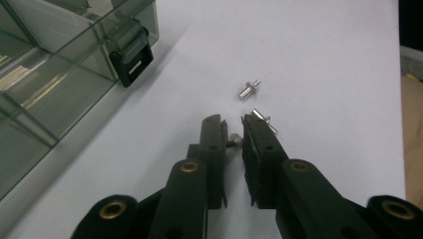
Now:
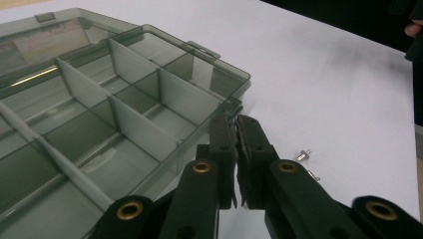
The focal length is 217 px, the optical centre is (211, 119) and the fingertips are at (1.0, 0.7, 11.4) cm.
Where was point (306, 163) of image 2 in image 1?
[254, 99]
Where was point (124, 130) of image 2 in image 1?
out of view
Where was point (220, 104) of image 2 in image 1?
[92, 23]
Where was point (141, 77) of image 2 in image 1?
out of view
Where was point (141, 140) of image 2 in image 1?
out of view
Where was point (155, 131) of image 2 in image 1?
out of view
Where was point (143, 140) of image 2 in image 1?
out of view
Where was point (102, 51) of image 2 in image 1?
out of view
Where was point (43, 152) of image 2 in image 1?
out of view
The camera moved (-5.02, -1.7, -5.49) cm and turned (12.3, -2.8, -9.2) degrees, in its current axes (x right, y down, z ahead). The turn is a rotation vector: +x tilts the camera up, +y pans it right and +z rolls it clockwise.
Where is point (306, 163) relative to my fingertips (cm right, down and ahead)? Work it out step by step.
Same point in image 1: (254, 99)
Lens distortion: small
Corrected for the turn = (254, 99) rotated by (-12.3, 2.8, 9.2) degrees = (264, 154)
Disparity in x = 264 - 306 = -42 px
Pixels from centre = 264 - 211 = 53 px
Depth = (focal length * move right - pixels from centre * move ahead) / disparity = (217 * (-5.02) - 53 * (-5.49)) / (-42) = (-1089.34 - (-290.97)) / (-42) = -798.37 / (-42) = 19.0 cm
Right of the camera = (x - centre x) * depth / focal length = (306 - 211) * 19.0 / 217 = 8.3 cm
Down from the camera = (y - centre y) * depth / focal length = (163 - 119) * 19.0 / 217 = 3.9 cm
Offset = (right, down, depth) - fingertips = (8.3, 3.9, 19.0) - (1.0, 0.7, 11.4) = (7.3, 3.2, 7.6) cm
Between the fingers? no
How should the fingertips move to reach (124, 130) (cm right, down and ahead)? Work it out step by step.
Same point in image 1: out of view, so can't triangulate
Depth by eye ≈ 17.0 cm
Right of the camera = (x - centre x) * depth / focal length = (124 - 211) * 17.0 / 217 = -6.8 cm
Down from the camera = (y - centre y) * depth / focal length = (130 - 119) * 17.0 / 217 = 0.9 cm
Offset = (right, down, depth) - fingertips = (-6.8, 0.9, 17.0) - (1.0, 0.7, 11.4) = (-7.8, 0.2, 5.6) cm
Between the fingers? no
